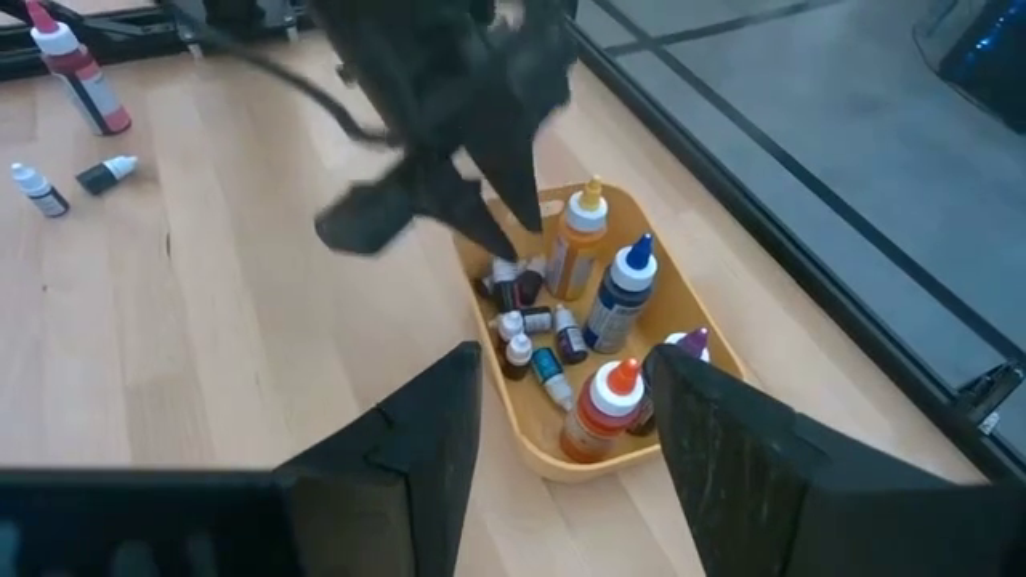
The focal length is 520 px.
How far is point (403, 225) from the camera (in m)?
0.247
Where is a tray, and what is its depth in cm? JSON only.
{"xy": [675, 311], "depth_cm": 36.6}
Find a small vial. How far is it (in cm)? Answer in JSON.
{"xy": [571, 345], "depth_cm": 38.5}
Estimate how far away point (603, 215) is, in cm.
35.9
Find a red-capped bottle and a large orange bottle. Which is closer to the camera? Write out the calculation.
Red-capped bottle: pixel (69, 61), depth ≈ 44.6 cm
Large orange bottle: pixel (582, 218), depth ≈ 36.0 cm
Compare the depths: 36.0 < 44.6
Answer: large orange bottle
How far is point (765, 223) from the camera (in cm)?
47.7
